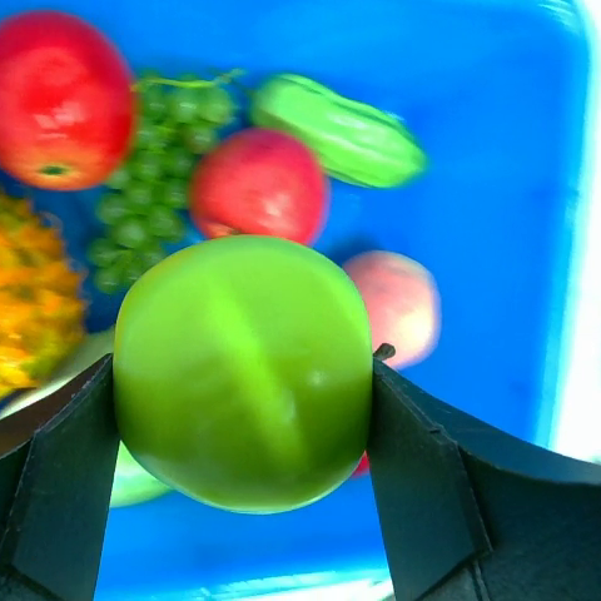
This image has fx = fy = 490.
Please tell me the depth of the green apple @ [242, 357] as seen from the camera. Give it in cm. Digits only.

11.2

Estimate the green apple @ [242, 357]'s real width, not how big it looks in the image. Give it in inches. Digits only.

2.5

